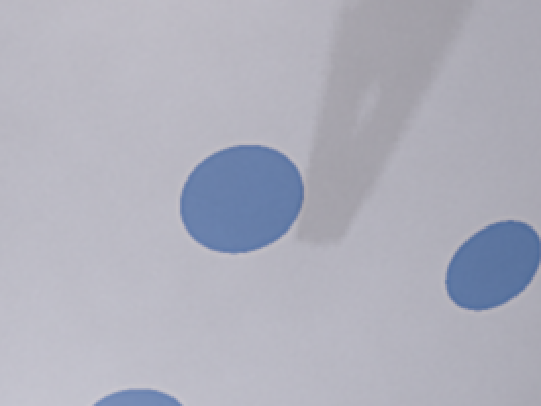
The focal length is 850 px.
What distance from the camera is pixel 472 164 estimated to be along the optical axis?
10.5 centimetres

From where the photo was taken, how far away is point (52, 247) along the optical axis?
0.097m

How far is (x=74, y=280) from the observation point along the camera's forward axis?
0.100 metres

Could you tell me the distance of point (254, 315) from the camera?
11.0 cm
